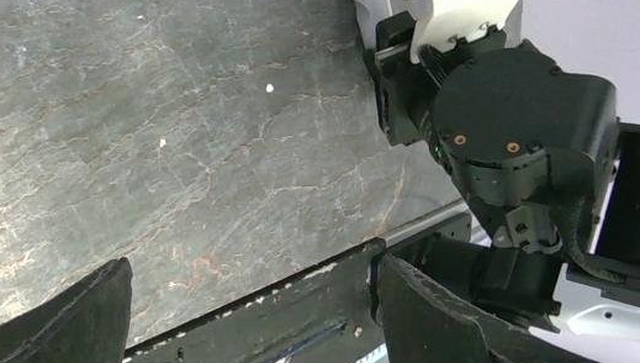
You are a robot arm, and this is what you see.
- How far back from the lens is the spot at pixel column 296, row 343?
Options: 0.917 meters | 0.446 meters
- 0.446 meters
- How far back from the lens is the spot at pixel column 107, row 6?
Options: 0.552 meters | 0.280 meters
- 0.280 meters
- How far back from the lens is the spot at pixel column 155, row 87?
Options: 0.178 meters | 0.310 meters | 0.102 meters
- 0.310 meters
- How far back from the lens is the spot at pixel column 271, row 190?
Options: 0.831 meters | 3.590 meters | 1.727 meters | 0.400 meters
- 0.400 meters
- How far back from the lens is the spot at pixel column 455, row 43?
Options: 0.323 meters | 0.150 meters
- 0.323 meters
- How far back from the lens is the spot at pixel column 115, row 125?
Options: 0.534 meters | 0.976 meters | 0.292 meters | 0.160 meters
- 0.292 meters
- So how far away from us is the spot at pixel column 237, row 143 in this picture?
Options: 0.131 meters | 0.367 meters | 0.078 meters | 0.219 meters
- 0.367 meters
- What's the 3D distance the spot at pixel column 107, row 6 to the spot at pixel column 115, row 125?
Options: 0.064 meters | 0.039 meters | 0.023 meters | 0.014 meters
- 0.064 meters
